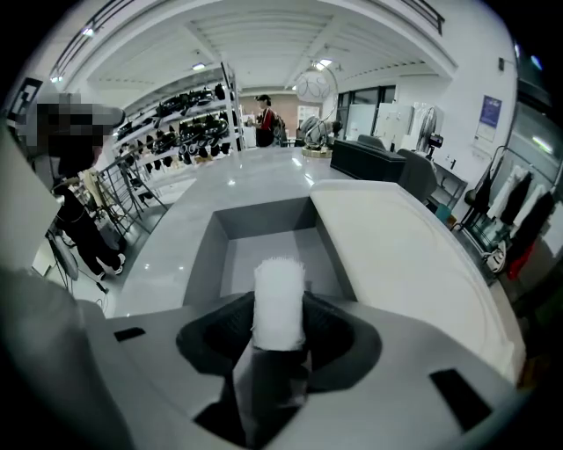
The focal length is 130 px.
what's the gap in depth from the flat white lid at (397, 255) to pixel (379, 156)
That's about 0.174 meters.
how far the open grey rectangular box at (264, 219) from the flat white lid at (397, 255)
Just about 0.145 meters.
Depth check: which is nearer the camera, pixel (185, 176) or pixel (168, 264)?
Pixel (168, 264), by the look of it.
How much distance separates the camera from the open grey rectangular box at (264, 219)?
Depth: 0.169 meters.
Depth of pixel (380, 188) from the viewer?
0.148 meters, roughly.
Tell me the distance from the viewpoint to pixel (172, 301).
Pixel (172, 301) sits about 0.117 meters away.
Straight-line distance, pixel (379, 156) to pixel (185, 176)?
It's about 2.017 meters.
